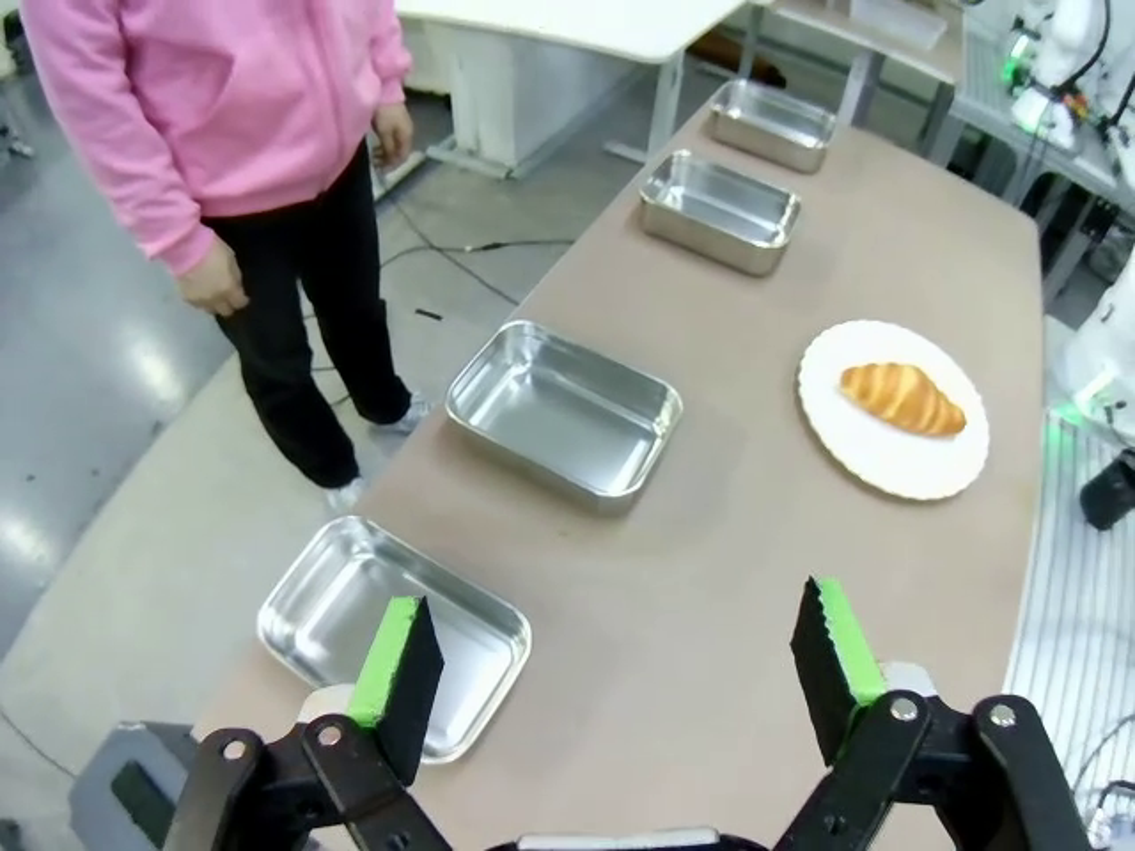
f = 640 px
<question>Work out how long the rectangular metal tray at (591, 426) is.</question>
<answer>My estimate is 18.8 centimetres.</answer>
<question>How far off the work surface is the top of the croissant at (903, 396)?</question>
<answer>It reaches 4.6 centimetres.</answer>
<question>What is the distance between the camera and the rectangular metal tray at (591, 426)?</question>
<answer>I'd say 59.4 centimetres.</answer>
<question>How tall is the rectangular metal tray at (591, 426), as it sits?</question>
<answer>I'd say 5.3 centimetres.</answer>
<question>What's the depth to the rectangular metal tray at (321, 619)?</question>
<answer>48.0 centimetres.</answer>
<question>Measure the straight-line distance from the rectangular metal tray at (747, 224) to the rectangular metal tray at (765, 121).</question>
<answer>Approximately 28.4 centimetres.</answer>
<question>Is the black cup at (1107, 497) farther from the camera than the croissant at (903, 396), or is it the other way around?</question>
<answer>I think the black cup.</answer>
